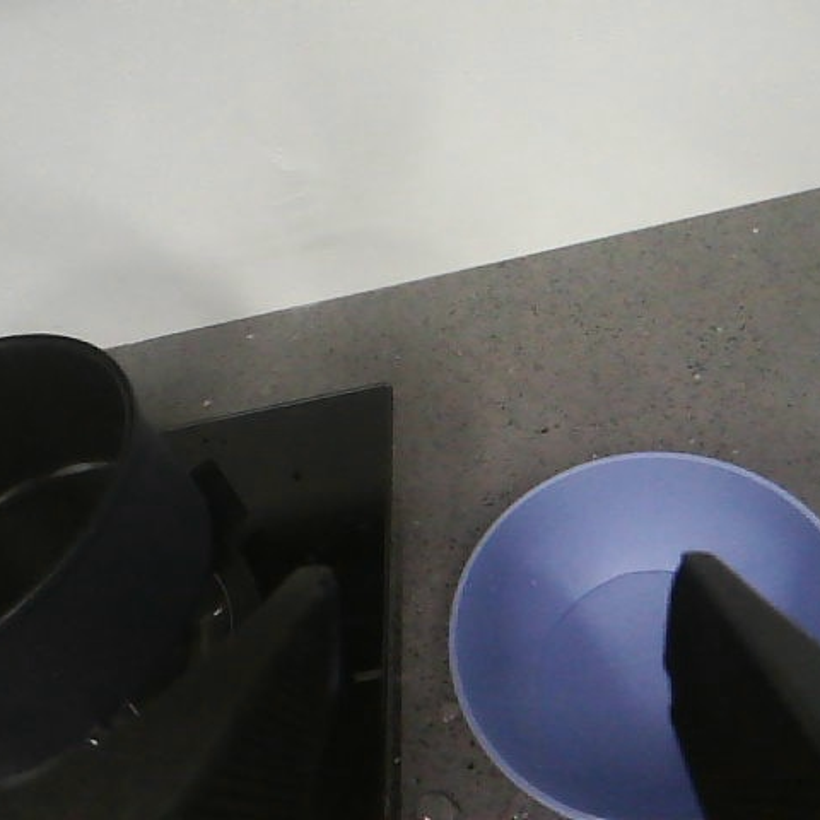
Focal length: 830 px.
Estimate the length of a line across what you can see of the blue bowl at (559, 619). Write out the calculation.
True span ≈ 14.6 cm
Edges: (491, 758), (795, 501)
Span in the image = √((795 − 491)² + (758 − 501)²) = 398 px
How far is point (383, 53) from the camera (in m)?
0.469
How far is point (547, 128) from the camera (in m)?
0.511
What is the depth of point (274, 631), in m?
0.092
